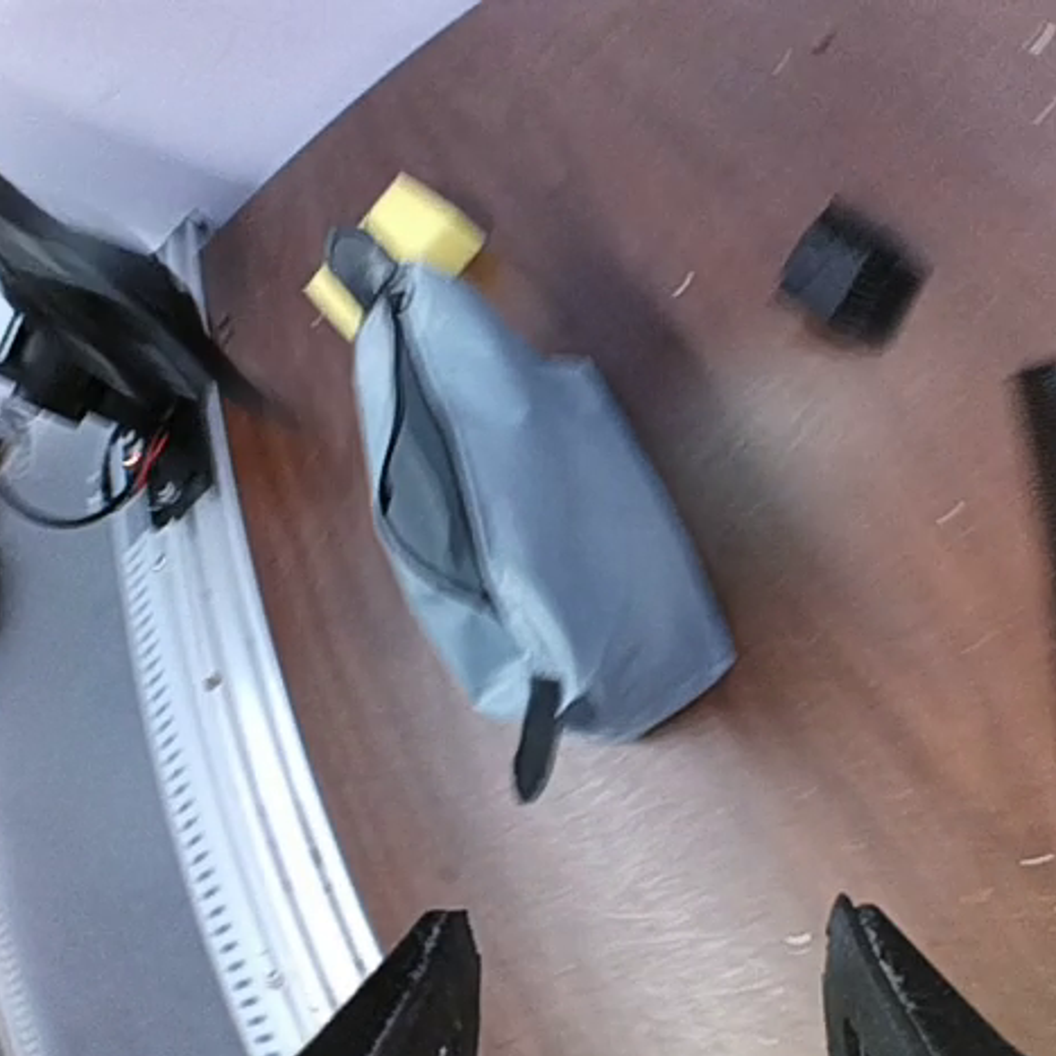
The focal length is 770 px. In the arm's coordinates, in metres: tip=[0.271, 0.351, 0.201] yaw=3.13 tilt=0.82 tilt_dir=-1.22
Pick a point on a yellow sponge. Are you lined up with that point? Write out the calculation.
Yellow sponge: at (417, 227)
Spot straight below the gripper: (834, 844)
Error right in the image ≈ -0.182 m
Error up in the image ≈ 0.309 m
Image right, in the arm's axes = (cos(yaw), sin(yaw)) = (cos(3.13), sin(3.13)) = (-1.000, 0.012)
Image up, in the arm's axes = (-sin(yaw), cos(yaw)) = (-0.012, -1.000)
Move = error right · image right + error up · image up = -0.182 · (-1.000, 0.012) + 0.309 · (-0.012, -1.000) = (0.178, -0.311) m
Target = tip + move = (0.271, 0.351) + (0.178, -0.311) = (0.449, 0.040) m
Length of the move = √(0.178² + (-0.311)²) = 0.358 m
Lined up (within 0.02 m)? 0.358 ≥ 0.02, so no
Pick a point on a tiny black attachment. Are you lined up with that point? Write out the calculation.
Tiny black attachment: at (1045, 394)
Spot straight below the gripper: (834, 844)
Error right in the image ≈ 0.100 m
Error up in the image ≈ 0.157 m
Image right, in the arm's axes = (cos(yaw), sin(yaw)) = (cos(3.13), sin(3.13)) = (-1.000, 0.012)
Image up, in the arm's axes = (-sin(yaw), cos(yaw)) = (-0.012, -1.000)
Move = error right · image right + error up · image up = 0.100 · (-1.000, 0.012) + 0.157 · (-0.012, -1.000) = (-0.102, -0.156) m
Target = tip + move = (0.271, 0.351) + (-0.102, -0.156) = (0.169, 0.195) m
Length of the move = √((-0.102)² + (-0.156)²) = 0.186 m
Lined up (within 0.02 m)? 0.186 ≥ 0.02, so no
